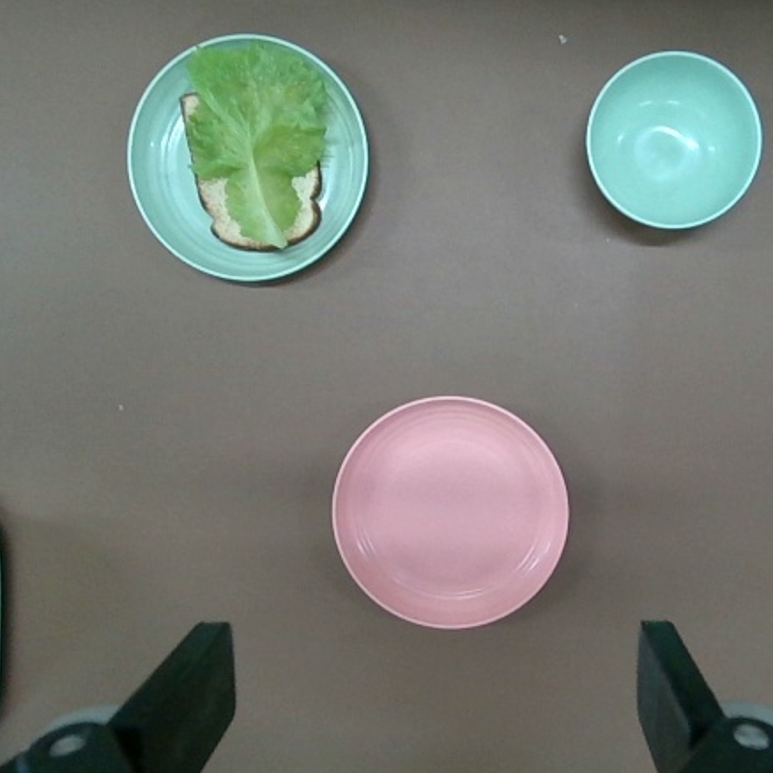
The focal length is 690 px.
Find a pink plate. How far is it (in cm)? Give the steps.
Position in the image: (450, 489)
Edges: (333, 512), (566, 512)
Apparent size = 566 - 333 = 233 px
Real size ~ 19.7 cm
Depth = focal length * real size / apparent size = 690 * 19.7 / 233 = 58.3 cm
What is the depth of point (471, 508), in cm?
59.3
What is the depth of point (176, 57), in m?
0.555
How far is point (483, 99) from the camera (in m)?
0.572
